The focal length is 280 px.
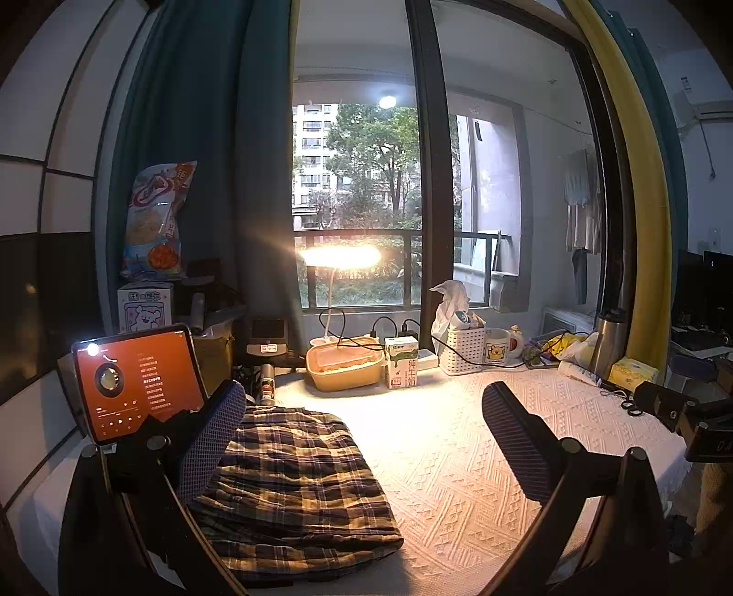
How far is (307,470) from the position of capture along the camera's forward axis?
0.315 metres

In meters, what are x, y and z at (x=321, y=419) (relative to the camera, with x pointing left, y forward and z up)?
(0.069, 0.426, -0.187)

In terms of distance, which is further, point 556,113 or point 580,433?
point 556,113

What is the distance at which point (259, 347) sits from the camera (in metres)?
0.494

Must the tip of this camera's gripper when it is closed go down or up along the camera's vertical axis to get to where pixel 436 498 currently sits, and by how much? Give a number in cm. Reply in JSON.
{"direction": "down", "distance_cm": 20.8}

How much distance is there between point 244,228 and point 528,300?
2390 millimetres

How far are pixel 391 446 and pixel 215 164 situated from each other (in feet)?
2.095

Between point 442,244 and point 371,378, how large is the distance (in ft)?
1.246

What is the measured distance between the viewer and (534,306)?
7.217 feet

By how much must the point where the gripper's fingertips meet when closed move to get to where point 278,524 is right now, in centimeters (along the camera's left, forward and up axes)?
(9.3, 9.5, -20.5)

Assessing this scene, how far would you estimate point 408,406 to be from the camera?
1.594 feet

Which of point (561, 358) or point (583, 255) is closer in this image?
point (561, 358)

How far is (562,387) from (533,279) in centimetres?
195.5

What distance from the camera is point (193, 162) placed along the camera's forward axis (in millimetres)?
490

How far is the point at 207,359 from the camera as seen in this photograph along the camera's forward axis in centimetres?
45.1

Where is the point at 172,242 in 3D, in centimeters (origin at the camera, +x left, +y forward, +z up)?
(42.6, 50.8, 13.6)

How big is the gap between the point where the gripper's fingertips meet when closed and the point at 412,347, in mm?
425

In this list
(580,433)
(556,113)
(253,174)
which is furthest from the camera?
(556,113)

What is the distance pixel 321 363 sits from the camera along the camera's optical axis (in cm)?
54.1

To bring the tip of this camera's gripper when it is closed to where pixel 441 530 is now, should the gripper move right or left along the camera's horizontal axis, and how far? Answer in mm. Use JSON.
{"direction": "right", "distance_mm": 88}

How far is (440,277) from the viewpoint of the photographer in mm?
702

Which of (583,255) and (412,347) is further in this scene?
(583,255)

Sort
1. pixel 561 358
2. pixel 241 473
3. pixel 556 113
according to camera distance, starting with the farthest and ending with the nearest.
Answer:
1. pixel 556 113
2. pixel 561 358
3. pixel 241 473

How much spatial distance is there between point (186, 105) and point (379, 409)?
31.39 inches

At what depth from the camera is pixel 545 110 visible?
138.2 centimetres

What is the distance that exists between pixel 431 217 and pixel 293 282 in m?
0.378

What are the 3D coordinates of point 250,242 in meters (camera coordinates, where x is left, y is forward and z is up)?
(0.232, 0.532, 0.124)
